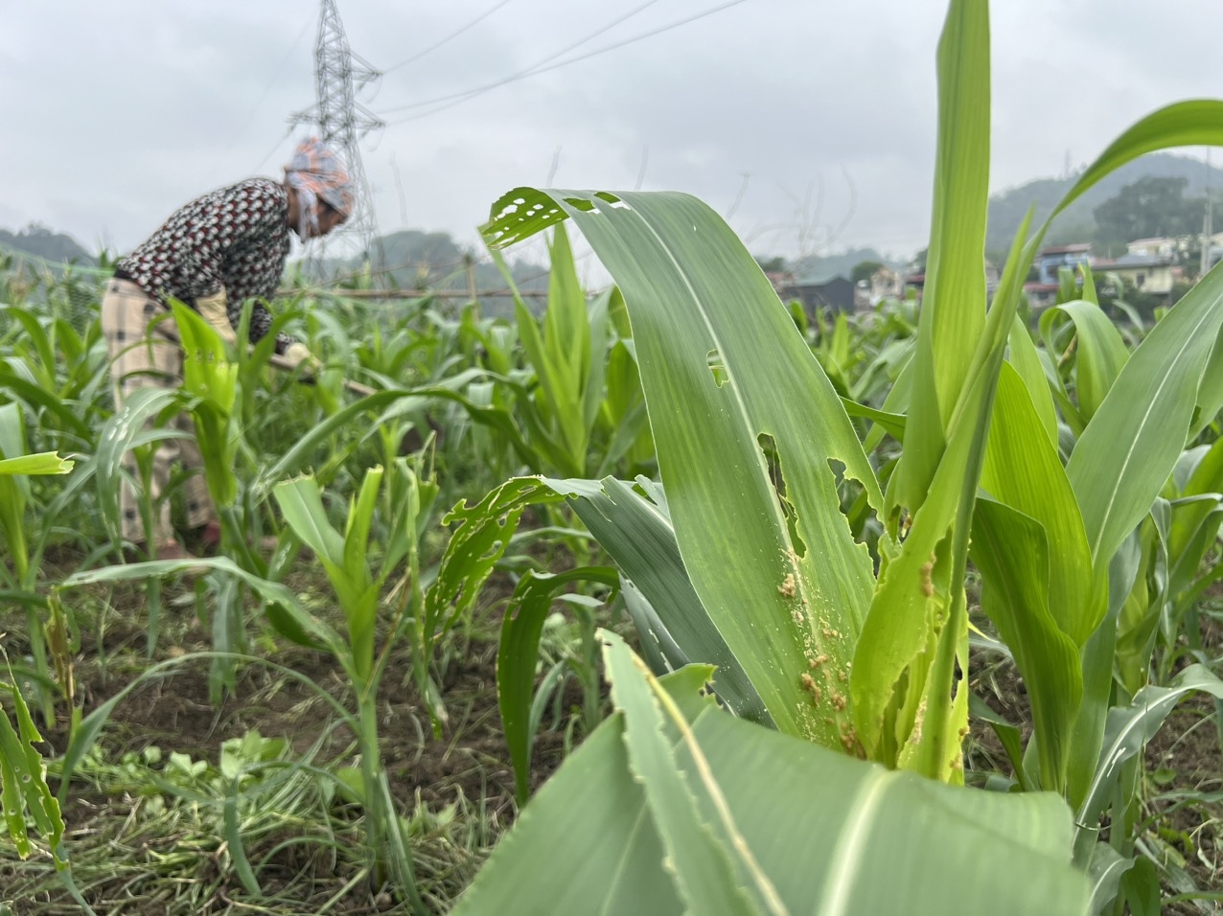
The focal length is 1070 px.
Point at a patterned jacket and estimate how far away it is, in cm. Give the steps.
Pixel: (219, 251)
Edge pixels: (115, 275), (288, 228)
Size in the image = sqrt((288 - 115)^2 + (275 - 228)^2) = 179 px
Real size: about 47.8 cm
Distance from the camera = focal length * real size / size in the image = 1070 * 47.8 / 179 = 285.7 cm
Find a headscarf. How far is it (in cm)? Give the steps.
Pixel: (318, 182)
Edge pixels: (313, 137), (317, 229)
Size in the image = sqrt((317 - 313)^2 + (229 - 137)^2) = 92 px
Real size: about 26.4 cm
Distance from the camera = focal length * real size / size in the image = 1070 * 26.4 / 92 = 307.0 cm
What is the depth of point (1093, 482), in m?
1.045
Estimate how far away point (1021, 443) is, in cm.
98.2
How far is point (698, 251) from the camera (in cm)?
98.8
